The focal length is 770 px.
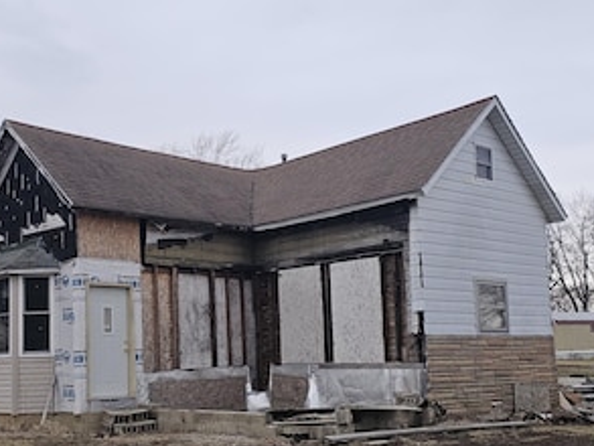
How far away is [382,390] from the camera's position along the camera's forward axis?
15162 mm

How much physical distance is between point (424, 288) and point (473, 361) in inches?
81.5

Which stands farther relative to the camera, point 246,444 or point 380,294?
point 380,294

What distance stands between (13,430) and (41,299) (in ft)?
8.89

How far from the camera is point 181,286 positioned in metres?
17.0

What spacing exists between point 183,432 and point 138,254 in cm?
422

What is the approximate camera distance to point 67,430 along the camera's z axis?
13984mm

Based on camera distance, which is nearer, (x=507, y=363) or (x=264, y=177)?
(x=507, y=363)

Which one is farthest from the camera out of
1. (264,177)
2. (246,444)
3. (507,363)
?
(264,177)

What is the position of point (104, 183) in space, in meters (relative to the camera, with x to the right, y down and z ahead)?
(-4.20, -0.85, 16.62)

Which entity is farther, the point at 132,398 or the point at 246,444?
the point at 132,398

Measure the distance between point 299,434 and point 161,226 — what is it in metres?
6.35

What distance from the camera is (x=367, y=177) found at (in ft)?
56.9

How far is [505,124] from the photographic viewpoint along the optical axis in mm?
17670

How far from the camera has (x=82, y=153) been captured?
17.6 meters

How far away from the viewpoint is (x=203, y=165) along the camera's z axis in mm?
20941

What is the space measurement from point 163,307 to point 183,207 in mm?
2385

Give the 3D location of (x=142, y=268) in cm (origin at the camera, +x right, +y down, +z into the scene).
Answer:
(-333, 99, 1636)

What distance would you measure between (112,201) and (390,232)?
5.80 meters

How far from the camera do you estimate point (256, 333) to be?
60.0ft

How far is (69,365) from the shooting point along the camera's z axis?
1496 cm

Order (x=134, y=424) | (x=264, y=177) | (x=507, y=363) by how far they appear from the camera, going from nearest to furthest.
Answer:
(x=134, y=424)
(x=507, y=363)
(x=264, y=177)

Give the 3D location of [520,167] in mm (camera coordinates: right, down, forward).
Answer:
(5094, -1241, 18460)
